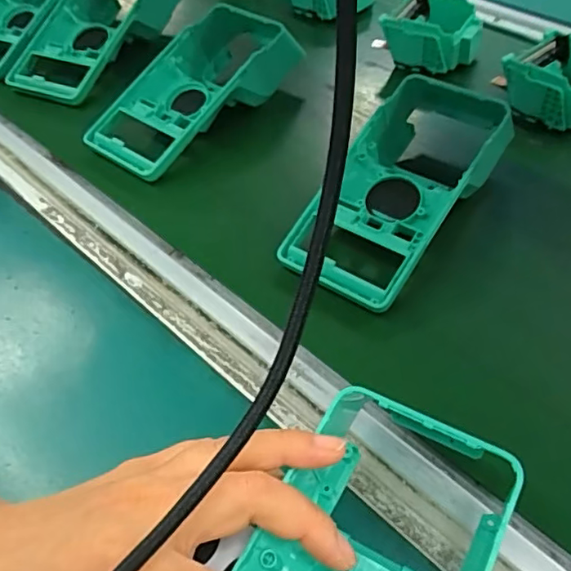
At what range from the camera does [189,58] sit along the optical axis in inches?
20.15

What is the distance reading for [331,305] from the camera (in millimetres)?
340

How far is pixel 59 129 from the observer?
0.498 metres

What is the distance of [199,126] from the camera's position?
442mm

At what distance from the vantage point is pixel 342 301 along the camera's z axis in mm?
340

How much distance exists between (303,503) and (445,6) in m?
0.490

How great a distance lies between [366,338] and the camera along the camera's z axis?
0.328 m

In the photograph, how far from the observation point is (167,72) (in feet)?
1.610

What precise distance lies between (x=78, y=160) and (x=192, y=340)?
223 mm

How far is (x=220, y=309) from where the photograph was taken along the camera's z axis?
0.344 meters

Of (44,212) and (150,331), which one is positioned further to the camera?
(44,212)

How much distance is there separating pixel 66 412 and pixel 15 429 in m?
0.026

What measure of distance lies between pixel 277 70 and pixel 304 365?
0.879 feet

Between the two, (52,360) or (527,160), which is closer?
(52,360)

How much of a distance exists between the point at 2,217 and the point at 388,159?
0.277 meters

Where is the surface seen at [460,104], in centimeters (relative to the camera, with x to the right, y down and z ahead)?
(12.2, -12.6, 39.8)

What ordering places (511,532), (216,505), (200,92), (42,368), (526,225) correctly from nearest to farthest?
(216,505), (511,532), (42,368), (526,225), (200,92)

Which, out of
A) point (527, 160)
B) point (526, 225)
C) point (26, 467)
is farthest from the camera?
point (527, 160)

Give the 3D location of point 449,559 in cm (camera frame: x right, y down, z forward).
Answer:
(7.2, 12.0, 24.2)

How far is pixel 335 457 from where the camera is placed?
216 millimetres

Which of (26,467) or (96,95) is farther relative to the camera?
(96,95)

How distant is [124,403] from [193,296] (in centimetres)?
7.6

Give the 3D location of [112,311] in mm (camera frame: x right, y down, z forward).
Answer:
(-105, 16, 351)
